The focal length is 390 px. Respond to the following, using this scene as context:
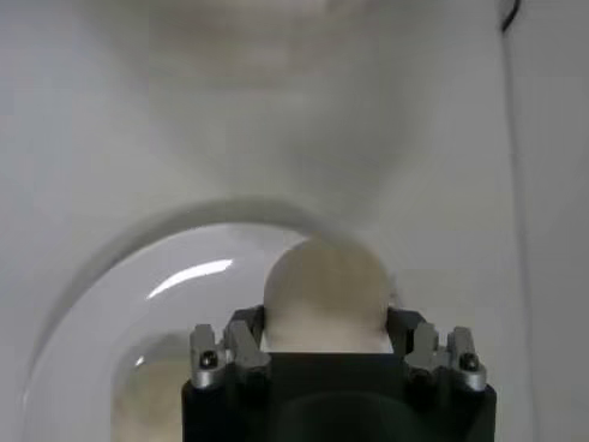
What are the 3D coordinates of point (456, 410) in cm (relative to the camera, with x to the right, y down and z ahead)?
(5.6, 6.5, 13.2)

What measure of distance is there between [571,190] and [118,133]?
1.370 feet

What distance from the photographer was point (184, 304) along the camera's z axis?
0.345m

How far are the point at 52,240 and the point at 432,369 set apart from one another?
0.326 m

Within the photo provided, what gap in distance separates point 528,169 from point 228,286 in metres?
0.328

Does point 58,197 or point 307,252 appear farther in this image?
point 58,197

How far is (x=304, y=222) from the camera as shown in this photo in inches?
15.06

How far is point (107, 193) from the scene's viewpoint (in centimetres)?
35.2

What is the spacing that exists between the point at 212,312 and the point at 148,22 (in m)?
0.278

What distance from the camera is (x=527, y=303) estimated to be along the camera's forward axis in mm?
404

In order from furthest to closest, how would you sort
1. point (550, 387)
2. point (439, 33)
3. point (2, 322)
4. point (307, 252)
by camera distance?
1. point (439, 33)
2. point (550, 387)
3. point (2, 322)
4. point (307, 252)

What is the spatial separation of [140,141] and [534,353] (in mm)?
440

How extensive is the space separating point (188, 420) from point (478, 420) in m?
0.095

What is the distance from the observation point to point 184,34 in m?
0.379

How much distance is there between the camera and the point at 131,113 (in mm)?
362

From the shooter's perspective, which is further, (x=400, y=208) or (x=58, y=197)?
(x=400, y=208)

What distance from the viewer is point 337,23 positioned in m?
0.411

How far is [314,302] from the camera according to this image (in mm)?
211

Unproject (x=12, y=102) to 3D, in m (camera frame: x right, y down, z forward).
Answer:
(-0.244, -0.102, 0.345)

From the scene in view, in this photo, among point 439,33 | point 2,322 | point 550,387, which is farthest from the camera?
point 439,33

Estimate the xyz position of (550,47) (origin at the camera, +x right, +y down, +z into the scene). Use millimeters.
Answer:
(252, -171, 376)

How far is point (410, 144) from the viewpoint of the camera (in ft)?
1.357

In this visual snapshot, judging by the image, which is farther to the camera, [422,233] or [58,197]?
[422,233]
